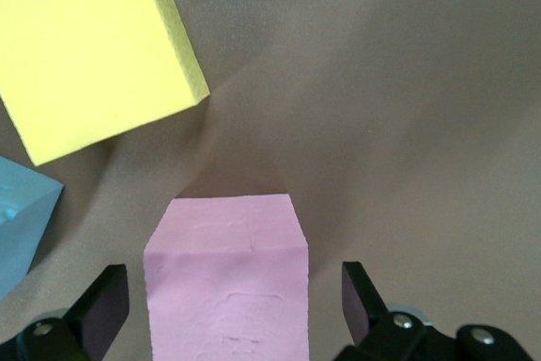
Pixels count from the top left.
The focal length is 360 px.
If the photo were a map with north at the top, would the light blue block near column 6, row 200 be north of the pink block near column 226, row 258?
yes
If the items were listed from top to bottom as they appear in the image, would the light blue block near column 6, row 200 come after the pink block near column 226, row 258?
no
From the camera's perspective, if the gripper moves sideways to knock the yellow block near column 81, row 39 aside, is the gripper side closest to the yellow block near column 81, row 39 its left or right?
left
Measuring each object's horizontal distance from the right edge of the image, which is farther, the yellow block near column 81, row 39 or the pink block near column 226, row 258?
the yellow block
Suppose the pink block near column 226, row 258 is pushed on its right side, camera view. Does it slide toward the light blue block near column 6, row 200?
yes
